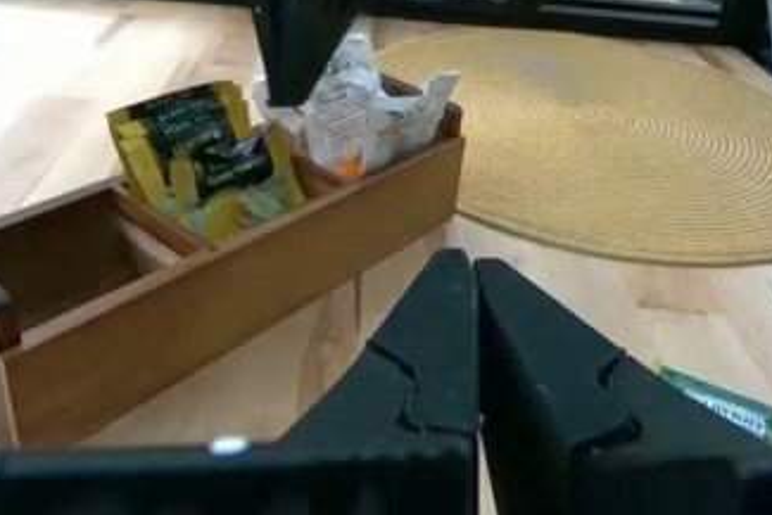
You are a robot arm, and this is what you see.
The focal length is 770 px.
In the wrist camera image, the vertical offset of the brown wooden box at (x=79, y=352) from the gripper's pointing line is 8.6 cm down.
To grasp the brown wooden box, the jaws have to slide left.
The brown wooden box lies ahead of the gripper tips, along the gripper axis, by 10.9 cm.
